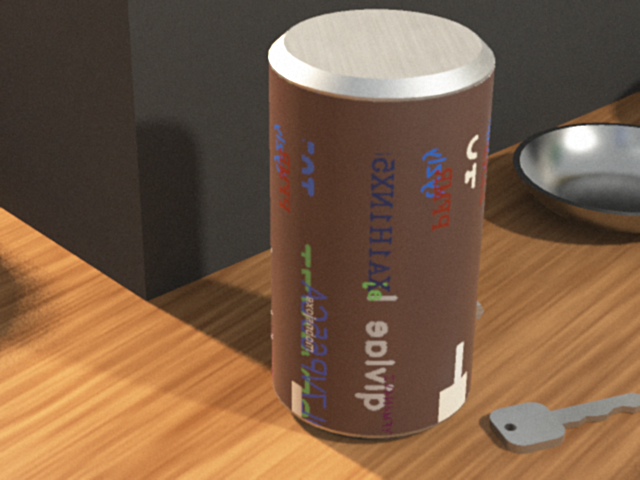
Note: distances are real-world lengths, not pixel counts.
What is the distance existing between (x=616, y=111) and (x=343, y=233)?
312mm

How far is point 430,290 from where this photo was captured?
398 millimetres

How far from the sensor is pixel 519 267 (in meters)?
0.523

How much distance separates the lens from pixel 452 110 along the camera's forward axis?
37.3 centimetres

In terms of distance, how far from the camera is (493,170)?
0.600 metres

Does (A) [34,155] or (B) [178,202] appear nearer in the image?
(B) [178,202]

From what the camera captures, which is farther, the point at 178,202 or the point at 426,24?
the point at 178,202

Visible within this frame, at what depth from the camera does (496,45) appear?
23.13 inches

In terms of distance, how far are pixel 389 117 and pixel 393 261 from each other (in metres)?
0.045

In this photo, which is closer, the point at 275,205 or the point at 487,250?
the point at 275,205

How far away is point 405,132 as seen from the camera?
0.370 metres

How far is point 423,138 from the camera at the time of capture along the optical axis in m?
0.373

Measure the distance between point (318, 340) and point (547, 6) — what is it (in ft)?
0.847

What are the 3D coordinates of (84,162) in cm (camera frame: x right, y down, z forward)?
(-8.7, -2.9, 49.9)

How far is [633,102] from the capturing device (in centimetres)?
67.0

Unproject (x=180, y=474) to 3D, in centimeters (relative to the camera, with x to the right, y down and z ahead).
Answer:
(-4.2, 7.1, 40.9)

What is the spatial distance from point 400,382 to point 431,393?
1.3 cm
